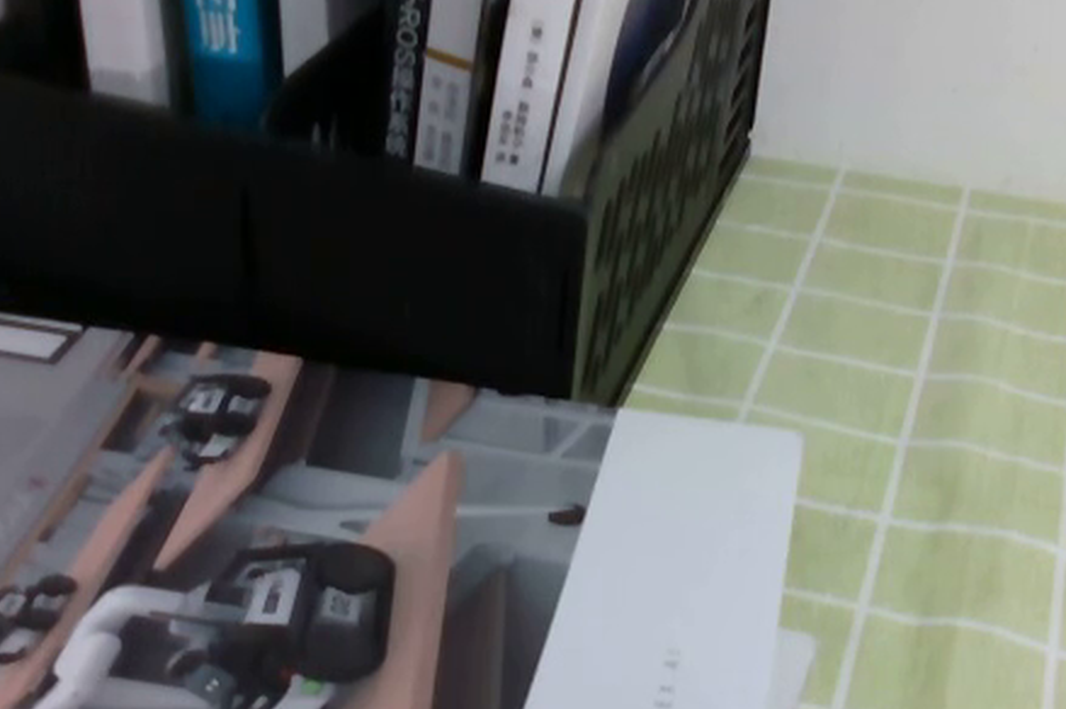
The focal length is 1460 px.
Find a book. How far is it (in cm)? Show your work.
Position in the image: (542, 49)
Opposite edges: (500, 57), (562, 70)
Span in pixels = √((562 - 500)² + (70 - 57)²) = 63 px
Actual span ≈ 1.4 cm
Depth = focal length × actual span / span in pixels = 1460 × 1.4 / 63 = 32.4 cm
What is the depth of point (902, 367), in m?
0.455
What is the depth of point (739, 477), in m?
0.336
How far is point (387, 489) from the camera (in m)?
0.332
